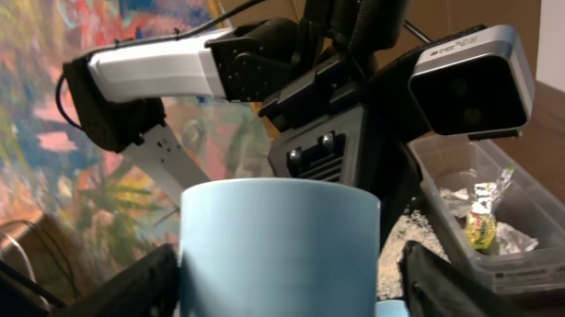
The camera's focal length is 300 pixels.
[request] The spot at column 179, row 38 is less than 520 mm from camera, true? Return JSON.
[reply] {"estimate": true}
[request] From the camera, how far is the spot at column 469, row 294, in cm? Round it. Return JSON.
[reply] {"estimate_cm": 6}
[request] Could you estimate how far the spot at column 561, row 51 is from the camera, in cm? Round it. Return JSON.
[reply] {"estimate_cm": 73}
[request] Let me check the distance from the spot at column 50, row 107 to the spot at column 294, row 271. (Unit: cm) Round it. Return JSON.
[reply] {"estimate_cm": 131}
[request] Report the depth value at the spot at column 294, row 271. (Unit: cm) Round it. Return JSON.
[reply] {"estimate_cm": 8}
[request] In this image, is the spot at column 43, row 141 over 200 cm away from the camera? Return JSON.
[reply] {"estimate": false}
